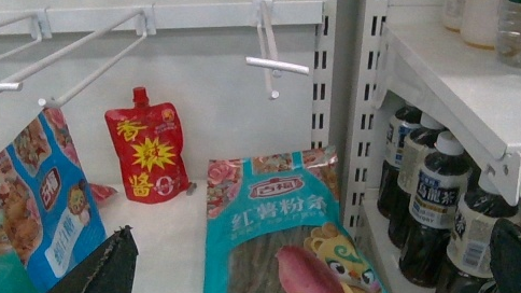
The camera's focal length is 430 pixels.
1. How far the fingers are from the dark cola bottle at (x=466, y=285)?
Close to 0.428 meters.
